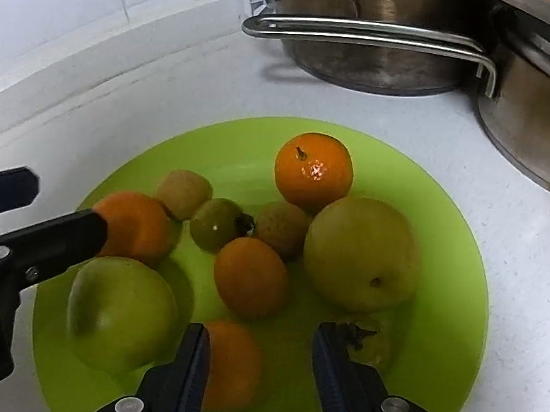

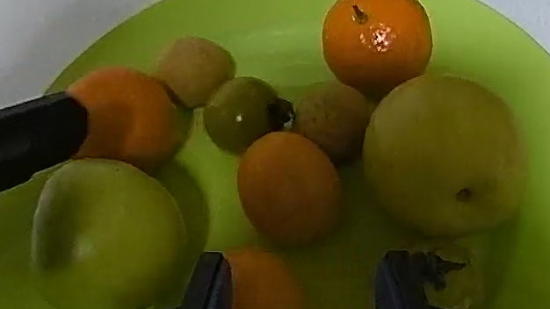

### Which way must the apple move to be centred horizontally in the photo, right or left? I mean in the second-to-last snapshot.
Left.

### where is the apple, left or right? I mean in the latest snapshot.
Right.

